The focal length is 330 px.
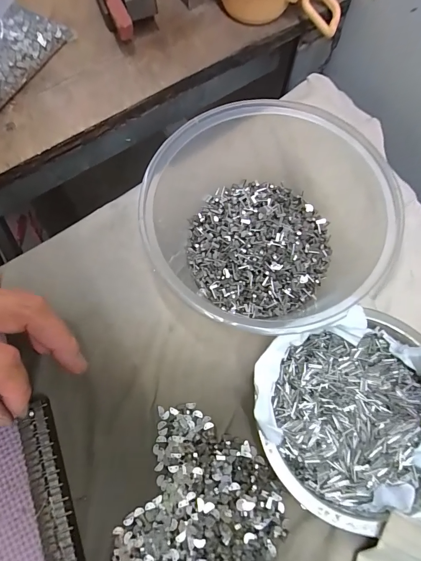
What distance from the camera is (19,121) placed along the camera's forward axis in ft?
0.86

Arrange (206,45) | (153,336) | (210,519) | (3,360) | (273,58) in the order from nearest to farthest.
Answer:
(3,360) < (210,519) < (153,336) < (206,45) < (273,58)

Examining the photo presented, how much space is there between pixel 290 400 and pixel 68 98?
278mm

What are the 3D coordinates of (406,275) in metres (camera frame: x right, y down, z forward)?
(0.142, -0.004, 0.242)

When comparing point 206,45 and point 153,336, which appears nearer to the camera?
point 153,336

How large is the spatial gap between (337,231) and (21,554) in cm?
28.5

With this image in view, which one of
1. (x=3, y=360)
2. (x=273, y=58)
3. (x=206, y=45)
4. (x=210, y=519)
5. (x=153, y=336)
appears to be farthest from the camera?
(x=273, y=58)

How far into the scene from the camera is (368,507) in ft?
0.62

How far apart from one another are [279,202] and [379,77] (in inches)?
11.21

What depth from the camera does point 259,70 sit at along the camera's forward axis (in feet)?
1.03

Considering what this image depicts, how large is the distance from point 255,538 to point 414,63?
481 mm

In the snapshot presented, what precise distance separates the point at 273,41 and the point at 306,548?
14.43 inches

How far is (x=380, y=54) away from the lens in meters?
0.36

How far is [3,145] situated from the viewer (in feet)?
0.84

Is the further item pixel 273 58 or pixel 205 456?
pixel 273 58

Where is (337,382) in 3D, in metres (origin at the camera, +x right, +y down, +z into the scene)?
(0.081, 0.066, 0.214)

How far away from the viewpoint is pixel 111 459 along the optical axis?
0.695ft

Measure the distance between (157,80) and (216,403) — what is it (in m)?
0.25

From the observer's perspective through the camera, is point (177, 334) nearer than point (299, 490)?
No

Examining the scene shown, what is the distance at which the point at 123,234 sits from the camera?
0.26 meters

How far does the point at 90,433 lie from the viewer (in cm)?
21.8

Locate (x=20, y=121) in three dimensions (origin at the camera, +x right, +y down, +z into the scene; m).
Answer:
(-0.149, -0.125, 0.261)

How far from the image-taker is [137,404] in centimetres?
21.9
